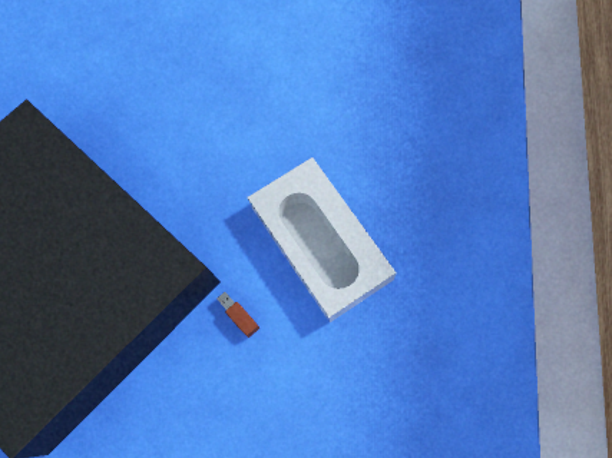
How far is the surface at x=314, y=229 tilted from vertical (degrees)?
90

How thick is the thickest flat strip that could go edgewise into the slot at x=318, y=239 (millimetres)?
29

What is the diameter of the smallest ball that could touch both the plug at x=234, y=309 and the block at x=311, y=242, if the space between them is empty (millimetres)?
45

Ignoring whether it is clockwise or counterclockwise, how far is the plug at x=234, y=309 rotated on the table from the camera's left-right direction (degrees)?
49

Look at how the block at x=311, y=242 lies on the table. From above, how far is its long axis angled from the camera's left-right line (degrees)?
57

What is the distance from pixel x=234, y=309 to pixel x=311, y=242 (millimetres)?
77

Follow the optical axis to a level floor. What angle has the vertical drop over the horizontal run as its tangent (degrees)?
70

